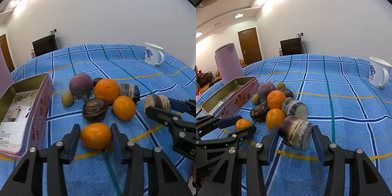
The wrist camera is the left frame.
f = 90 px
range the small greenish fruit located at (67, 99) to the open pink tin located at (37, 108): 6.0 cm
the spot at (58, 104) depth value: 18.1 cm
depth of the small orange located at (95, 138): 9.7 cm
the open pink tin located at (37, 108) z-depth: 12.9 cm
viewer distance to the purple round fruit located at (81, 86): 16.7 cm
